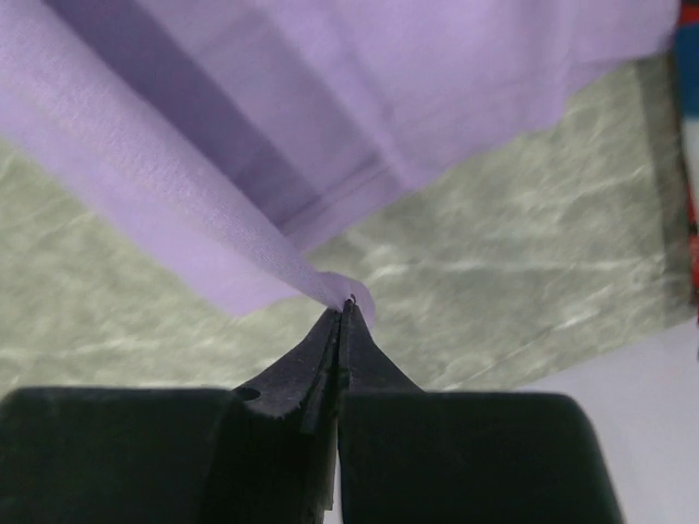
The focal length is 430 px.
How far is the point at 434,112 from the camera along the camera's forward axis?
0.588 feet

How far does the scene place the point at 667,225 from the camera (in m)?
0.240

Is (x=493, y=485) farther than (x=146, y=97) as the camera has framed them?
No

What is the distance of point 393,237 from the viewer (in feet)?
0.729

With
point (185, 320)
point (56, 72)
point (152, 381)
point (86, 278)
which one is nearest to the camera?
point (56, 72)

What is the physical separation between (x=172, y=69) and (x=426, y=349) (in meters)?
0.221

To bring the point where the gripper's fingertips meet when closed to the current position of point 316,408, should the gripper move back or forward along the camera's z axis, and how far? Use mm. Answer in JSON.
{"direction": "back", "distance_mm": 109}

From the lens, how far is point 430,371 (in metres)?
0.311

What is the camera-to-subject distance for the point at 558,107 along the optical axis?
0.179m

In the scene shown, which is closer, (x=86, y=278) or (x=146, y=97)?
(x=146, y=97)

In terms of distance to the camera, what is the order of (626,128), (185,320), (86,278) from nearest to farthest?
(626,128) < (86,278) < (185,320)

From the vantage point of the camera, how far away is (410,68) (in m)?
0.166

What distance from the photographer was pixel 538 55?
0.534 feet

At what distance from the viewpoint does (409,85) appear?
0.170m

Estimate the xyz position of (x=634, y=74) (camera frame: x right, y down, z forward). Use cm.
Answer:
(11.6, -7.8, 17.8)

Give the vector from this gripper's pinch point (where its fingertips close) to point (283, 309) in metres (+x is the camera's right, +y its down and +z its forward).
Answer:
(-0.038, 0.010, 0.100)

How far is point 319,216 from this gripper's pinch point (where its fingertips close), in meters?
0.072

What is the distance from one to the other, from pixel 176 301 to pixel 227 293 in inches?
1.15

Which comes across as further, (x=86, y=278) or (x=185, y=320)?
(x=185, y=320)

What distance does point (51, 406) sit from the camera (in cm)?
3.3

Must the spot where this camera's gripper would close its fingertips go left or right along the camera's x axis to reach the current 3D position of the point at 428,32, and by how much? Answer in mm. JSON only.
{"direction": "right", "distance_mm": 31}

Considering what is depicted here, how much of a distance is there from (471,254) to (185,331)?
171 millimetres

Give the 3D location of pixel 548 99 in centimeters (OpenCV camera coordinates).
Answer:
(7.9, -6.6, 17.6)

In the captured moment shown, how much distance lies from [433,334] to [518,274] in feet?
0.220

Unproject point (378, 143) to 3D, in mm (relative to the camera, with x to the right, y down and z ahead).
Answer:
(9, -50, 186)

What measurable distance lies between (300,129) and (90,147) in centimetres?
8.3

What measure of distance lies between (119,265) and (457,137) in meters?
0.174
